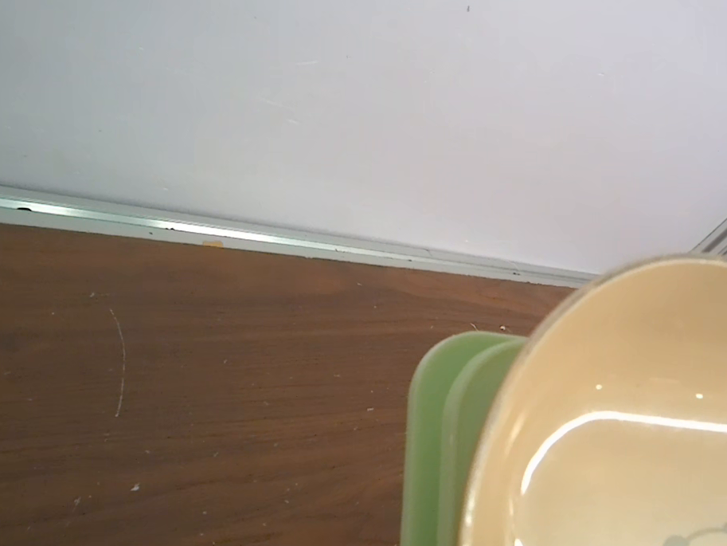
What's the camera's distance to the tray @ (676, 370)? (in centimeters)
roughly 12.7 cm
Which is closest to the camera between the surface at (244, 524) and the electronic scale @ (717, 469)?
the electronic scale @ (717, 469)
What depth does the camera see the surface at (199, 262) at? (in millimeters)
roughly 400 mm
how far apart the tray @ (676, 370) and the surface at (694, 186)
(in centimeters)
roughly 56.6 cm
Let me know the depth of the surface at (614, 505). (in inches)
roughly 4.7 in
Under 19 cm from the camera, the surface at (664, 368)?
yes
